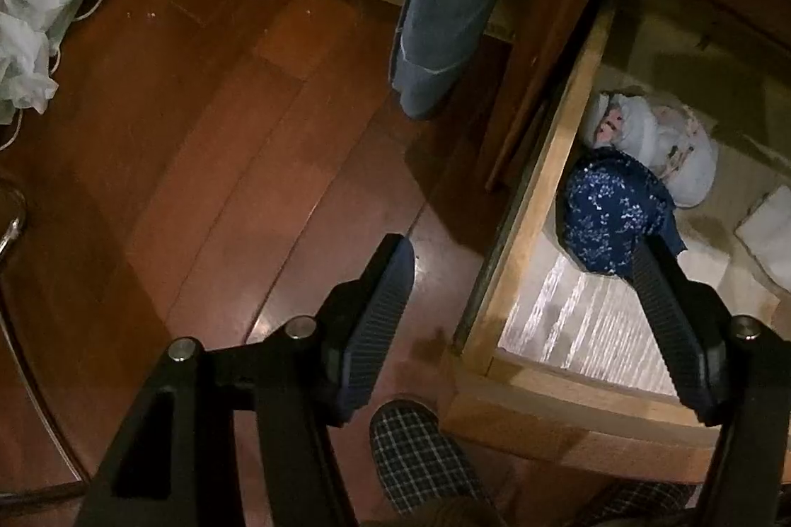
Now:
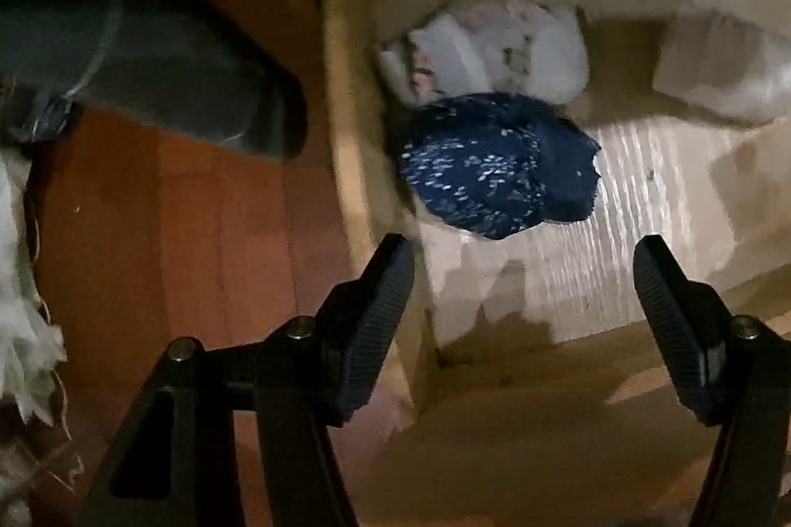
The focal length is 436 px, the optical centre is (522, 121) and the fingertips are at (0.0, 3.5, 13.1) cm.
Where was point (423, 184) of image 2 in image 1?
[585, 196]
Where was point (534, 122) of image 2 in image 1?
[666, 204]
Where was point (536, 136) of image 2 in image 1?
[663, 214]
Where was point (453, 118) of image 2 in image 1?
[625, 166]
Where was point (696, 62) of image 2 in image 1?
[774, 229]
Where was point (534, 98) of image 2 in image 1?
[668, 191]
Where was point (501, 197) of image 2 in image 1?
[622, 239]
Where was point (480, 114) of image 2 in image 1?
[643, 175]
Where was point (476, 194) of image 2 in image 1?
[612, 225]
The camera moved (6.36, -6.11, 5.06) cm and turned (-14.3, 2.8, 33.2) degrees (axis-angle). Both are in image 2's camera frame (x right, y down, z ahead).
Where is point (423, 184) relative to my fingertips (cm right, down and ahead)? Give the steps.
In image 1: (585, 196)
Lens distortion: small
With the camera's turn undone = (585, 196) rotated by (14.3, -2.8, -33.2) degrees = (564, 52)
Shift in x = 564 - 423 = 141 px
Pixels from centre = 564 - 522 = 42 px
Depth = (focal length * move right - pixels from centre * move ahead) / shift = (436 * 6.36 - 42 * 5.06) / 141 = (2772.96 - 212.52) / 141 = 2560.44 / 141 = 18.2 cm
Right of the camera = (x - centre x) * depth / focal length = (423 - 522) * 18.2 / 436 = -4.1 cm
Down from the camera = (y - centre y) * depth / focal length = (184 - 121) * 18.2 / 436 = 2.6 cm
From the fingertips = (right, down, depth) - fingertips = (-4.1, 2.6, 18.2) - (0.0, 3.5, 13.1) = (-4.1, -0.9, 5.1) cm
Between the fingers? no
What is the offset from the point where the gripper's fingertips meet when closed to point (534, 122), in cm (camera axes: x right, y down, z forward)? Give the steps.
In image 1: (666, 204)
Lens distortion: small
With the camera's turn undone = (666, 204) rotated by (14.3, -2.8, -33.2) degrees = (636, 14)
Shift in y = 14 - 122 = -108 px
Pixels from centre = 14 - 121 = -107 px
Depth = (focal length * move down - pixels from centre * move ahead) / shift = (436 * (-6.11) - (-107) * 5.06) / (-108) = (-2663.96 - (-541.42)) / (-108) = -2122.54 / (-108) = 19.7 cm
Right of the camera = (x - centre x) * depth / focal length = (534 - 522) * 19.7 / 436 = 0.5 cm
Down from the camera = (y - centre y) * depth / focal length = (122 - 121) * 19.7 / 436 = 0.0 cm
From the fingertips = (right, down, depth) - fingertips = (0.5, 0.0, 19.7) - (0.0, 3.5, 13.1) = (0.5, -3.5, 6.6) cm
Between the fingers? no
